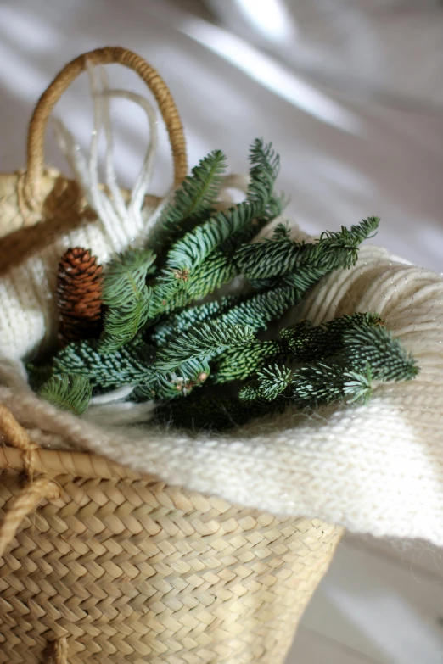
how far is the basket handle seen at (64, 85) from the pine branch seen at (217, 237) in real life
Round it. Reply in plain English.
0.23 m
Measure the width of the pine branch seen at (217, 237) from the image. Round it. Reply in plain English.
0.05 m
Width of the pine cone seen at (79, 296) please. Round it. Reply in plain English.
I'd estimate 0.04 m.
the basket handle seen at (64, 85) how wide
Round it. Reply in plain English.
Best guess: 0.14 m.
